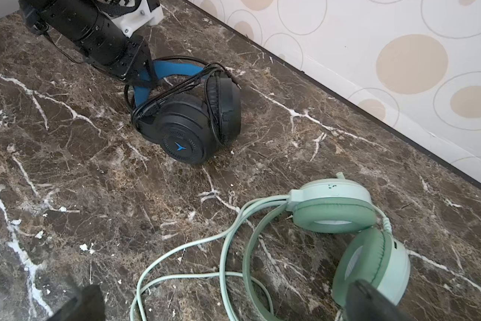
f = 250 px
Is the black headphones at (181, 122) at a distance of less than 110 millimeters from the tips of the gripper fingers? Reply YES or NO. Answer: NO
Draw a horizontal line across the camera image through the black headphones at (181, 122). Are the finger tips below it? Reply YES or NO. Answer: YES.
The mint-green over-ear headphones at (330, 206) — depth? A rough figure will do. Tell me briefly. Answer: 301 millimeters or so.
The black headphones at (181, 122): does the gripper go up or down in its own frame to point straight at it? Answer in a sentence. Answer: For pointing at the black headphones at (181, 122), the required vertical shift in the gripper frame is down.
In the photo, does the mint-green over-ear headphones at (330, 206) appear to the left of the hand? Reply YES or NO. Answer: NO
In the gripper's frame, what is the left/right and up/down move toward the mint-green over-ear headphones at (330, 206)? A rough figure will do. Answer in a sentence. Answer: Move 127 millimeters to the right and 103 millimeters down.
